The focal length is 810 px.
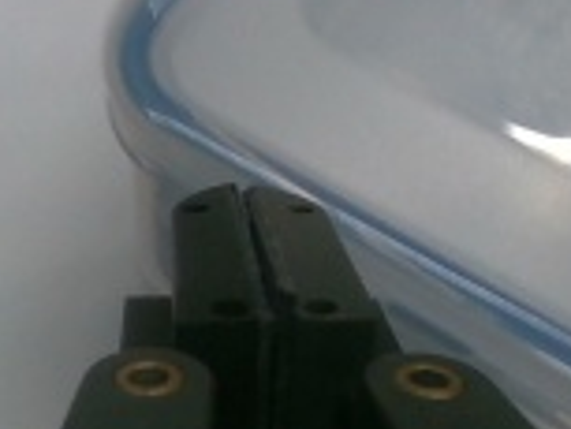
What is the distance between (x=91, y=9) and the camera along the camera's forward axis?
0.199 m

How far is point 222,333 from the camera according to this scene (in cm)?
8.4

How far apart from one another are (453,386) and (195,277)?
0.102 feet

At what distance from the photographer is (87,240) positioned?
167 mm

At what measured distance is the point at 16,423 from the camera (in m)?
0.146

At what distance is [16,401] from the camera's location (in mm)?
148

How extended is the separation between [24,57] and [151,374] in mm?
130

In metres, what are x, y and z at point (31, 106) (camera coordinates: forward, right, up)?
(0.182, -0.058, 0.025)

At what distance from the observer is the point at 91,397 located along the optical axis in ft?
0.241

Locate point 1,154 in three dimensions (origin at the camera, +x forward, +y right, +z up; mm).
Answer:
(174, -63, 13)

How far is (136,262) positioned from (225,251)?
0.243 ft

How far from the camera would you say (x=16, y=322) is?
0.156m

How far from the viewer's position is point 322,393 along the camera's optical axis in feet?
0.278

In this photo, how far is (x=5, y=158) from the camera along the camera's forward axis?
0.174 meters

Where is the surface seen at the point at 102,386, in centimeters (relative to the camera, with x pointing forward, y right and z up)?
(7.5, -1.8, -1.6)

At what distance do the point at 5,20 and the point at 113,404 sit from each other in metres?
0.145
